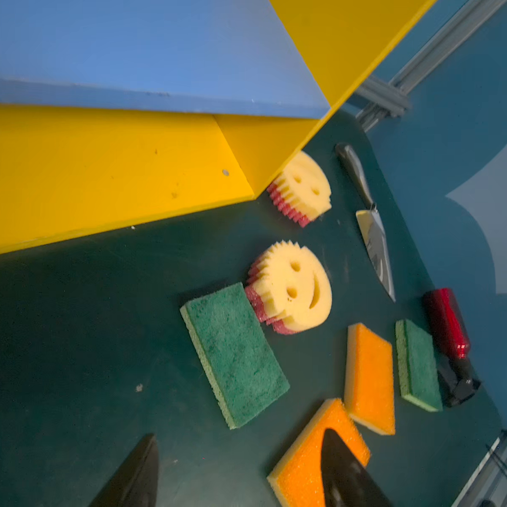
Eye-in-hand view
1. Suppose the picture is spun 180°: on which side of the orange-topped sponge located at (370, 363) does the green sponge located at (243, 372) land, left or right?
right
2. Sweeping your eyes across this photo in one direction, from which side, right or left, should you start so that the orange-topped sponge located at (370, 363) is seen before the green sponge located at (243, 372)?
right
